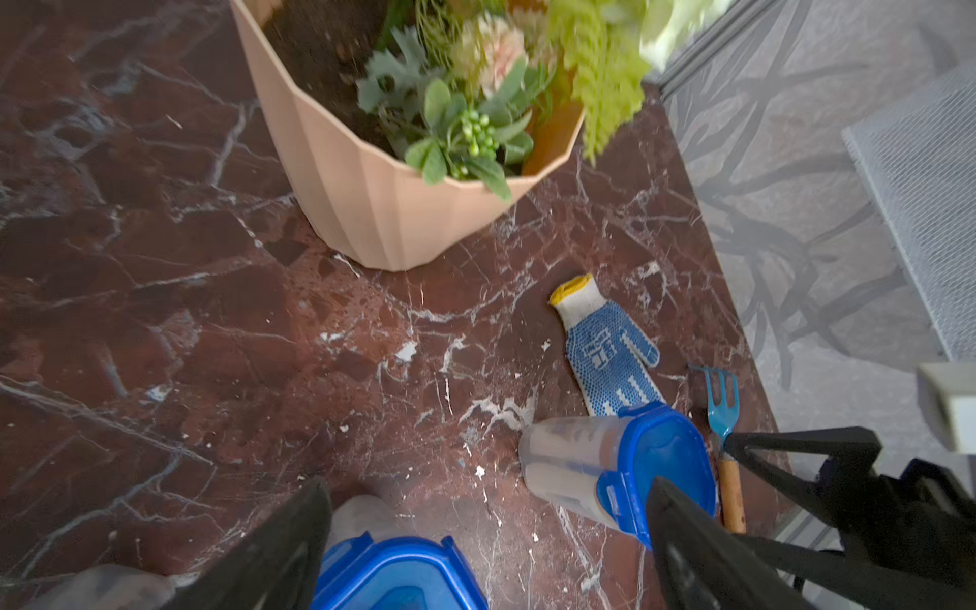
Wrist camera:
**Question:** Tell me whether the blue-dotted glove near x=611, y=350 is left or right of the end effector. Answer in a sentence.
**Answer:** That's right.

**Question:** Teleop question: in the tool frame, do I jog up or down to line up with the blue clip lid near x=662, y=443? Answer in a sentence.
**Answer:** In the gripper's own frame, pointing straight at the blue clip lid near x=662, y=443 requires the gripper to move down.

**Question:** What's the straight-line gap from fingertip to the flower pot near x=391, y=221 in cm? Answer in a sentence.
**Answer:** Distance is 15.2 centimetres.

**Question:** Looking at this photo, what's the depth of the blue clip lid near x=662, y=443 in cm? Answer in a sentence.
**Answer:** The depth is 23.3 centimetres.

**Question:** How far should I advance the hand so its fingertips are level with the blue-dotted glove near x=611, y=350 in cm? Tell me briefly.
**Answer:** 29.3 centimetres or so.

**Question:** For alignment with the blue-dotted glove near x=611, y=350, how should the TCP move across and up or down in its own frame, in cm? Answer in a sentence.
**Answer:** Go 15.8 centimetres to the right and 15.2 centimetres down.

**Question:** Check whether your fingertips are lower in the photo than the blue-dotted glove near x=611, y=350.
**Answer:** Yes.

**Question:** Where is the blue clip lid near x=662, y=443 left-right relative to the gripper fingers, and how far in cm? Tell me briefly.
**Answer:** From here, 12.1 centimetres to the right.

